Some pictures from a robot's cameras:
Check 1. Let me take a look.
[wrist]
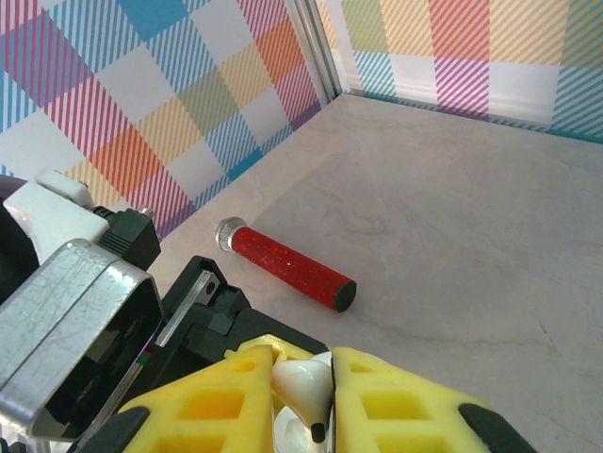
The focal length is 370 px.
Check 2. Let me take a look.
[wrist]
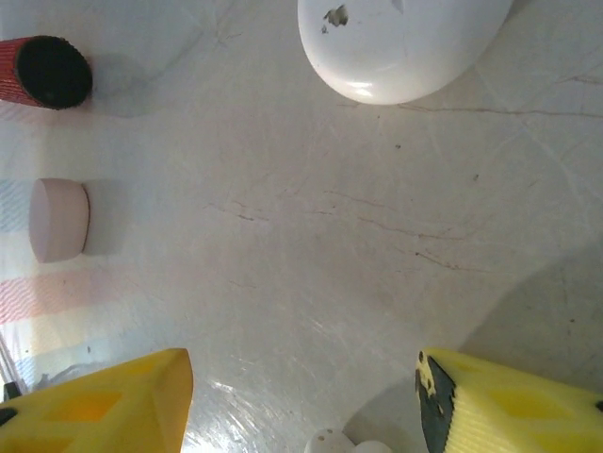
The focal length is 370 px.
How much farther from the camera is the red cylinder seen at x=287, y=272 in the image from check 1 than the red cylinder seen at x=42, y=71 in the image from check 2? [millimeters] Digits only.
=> 235
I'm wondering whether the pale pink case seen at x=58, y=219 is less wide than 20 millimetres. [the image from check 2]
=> No.
